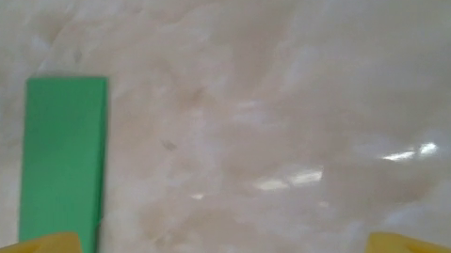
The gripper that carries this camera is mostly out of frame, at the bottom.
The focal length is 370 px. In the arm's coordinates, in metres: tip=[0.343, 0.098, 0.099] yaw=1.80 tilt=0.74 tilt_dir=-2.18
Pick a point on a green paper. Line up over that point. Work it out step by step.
Green paper: at (67, 108)
Where the gripper would land: (323, 199)
Gap right in the picture ≈ -0.180 m
Gap up in the picture ≈ 0.050 m
Picture right, in the arm's axes = (cos(yaw), sin(yaw)) = (cos(1.80), sin(1.80)) = (-0.227, 0.974)
Picture up, in the arm's axes = (-sin(yaw), cos(yaw)) = (-0.974, -0.227)
Move = gap right × picture right + gap up × picture up = -0.180 × (-0.227, 0.974) + 0.050 × (-0.974, -0.227) = (-0.008, -0.187) m
New position = tip + move = (0.343, 0.098) + (-0.008, -0.187) = (0.335, -0.089) m
Length of the move = √((-0.008)² + (-0.187)²) = 0.187 m
Already lined up (within 0.02 m)? 0.187 ≥ 0.02, so no
